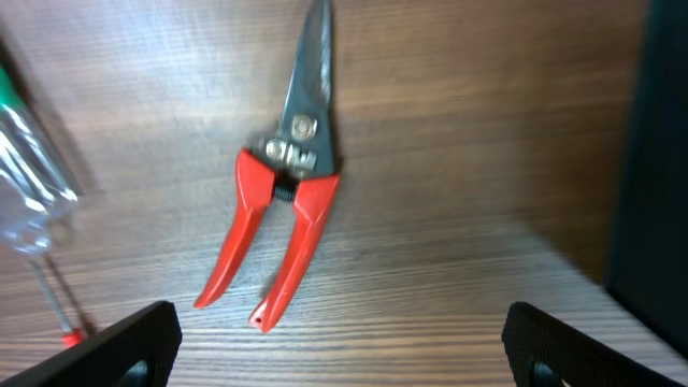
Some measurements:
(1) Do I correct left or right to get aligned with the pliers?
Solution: Left
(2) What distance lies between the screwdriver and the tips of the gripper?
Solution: 210 mm
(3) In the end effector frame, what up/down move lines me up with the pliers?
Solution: Up by 7 mm
